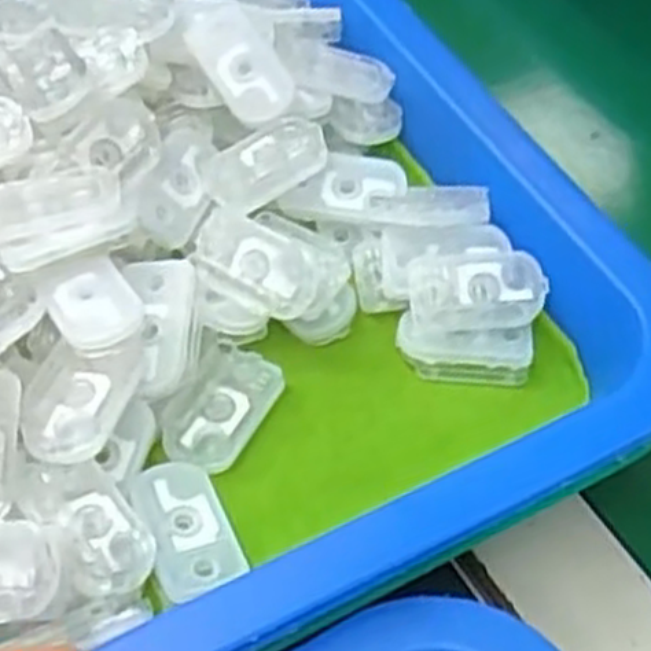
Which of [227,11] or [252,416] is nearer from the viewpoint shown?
[252,416]

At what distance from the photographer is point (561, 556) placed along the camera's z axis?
281 millimetres

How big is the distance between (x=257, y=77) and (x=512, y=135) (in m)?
0.081

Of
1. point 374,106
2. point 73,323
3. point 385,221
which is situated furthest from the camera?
point 374,106

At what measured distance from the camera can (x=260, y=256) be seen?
297mm

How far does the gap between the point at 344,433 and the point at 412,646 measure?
0.071 meters

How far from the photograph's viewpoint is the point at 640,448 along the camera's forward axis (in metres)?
0.263

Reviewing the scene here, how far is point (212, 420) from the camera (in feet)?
0.936

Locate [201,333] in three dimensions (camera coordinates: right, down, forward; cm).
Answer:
(-3.3, 0.2, 29.3)

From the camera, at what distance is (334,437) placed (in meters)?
0.293

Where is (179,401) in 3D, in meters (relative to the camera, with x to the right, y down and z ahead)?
(-0.038, 0.020, 0.284)

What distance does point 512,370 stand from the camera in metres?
0.296

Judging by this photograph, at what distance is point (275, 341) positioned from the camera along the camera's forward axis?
0.305 metres

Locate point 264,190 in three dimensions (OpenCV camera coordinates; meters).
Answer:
(-0.017, -0.038, 0.310)

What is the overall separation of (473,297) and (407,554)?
8.5cm

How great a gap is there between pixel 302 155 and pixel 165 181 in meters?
0.040

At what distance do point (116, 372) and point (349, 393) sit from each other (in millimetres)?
66

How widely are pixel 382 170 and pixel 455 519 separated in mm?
119

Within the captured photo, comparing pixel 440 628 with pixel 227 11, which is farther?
pixel 227 11

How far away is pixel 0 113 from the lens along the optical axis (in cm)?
29.7

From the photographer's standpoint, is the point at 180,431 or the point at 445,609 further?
the point at 180,431

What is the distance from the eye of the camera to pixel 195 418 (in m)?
0.284

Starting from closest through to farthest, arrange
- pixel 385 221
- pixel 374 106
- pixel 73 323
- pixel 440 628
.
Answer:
pixel 440 628 → pixel 73 323 → pixel 385 221 → pixel 374 106
